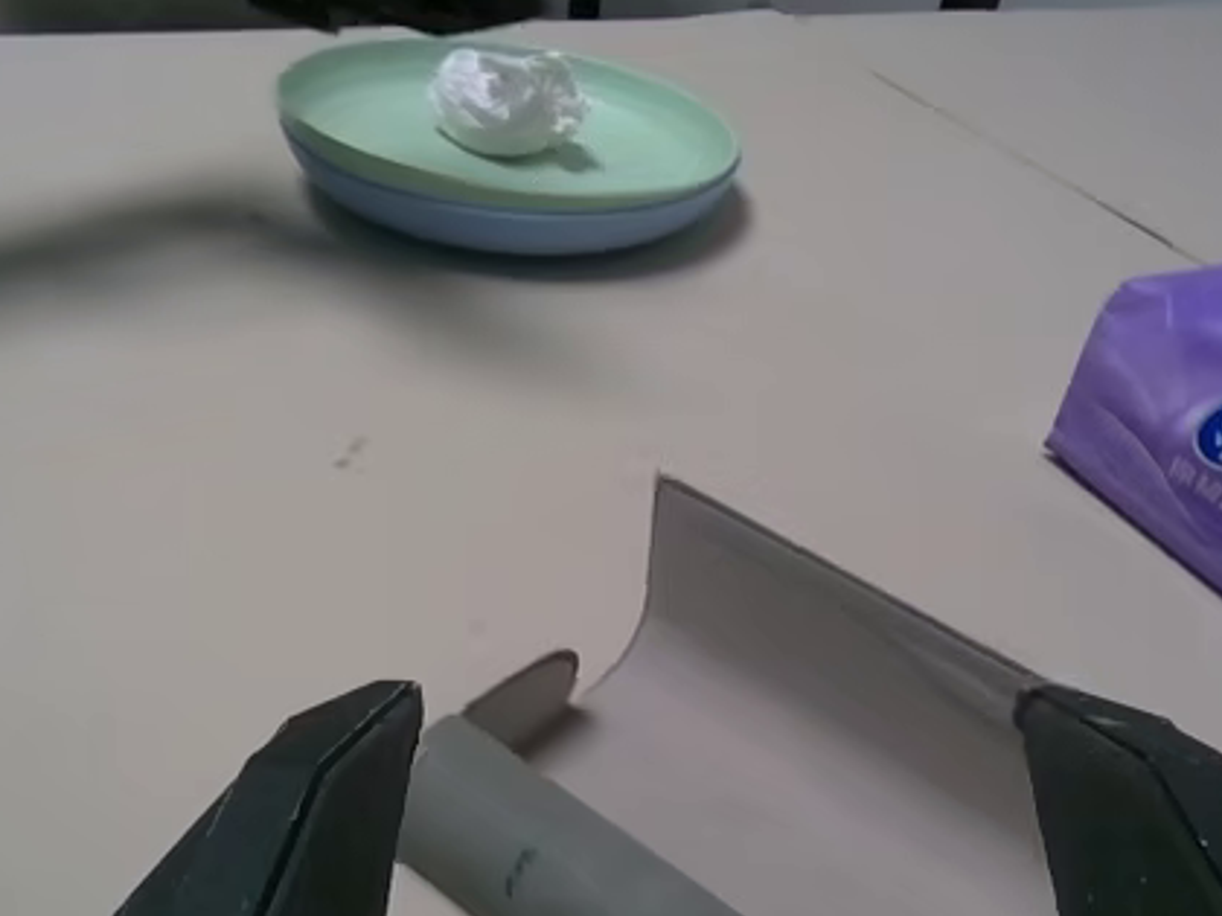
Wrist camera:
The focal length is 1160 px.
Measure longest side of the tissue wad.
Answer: 6.0 cm
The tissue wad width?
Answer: 4.2 cm
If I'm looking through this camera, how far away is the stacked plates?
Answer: 47.4 cm
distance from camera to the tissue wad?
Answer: 45.3 cm
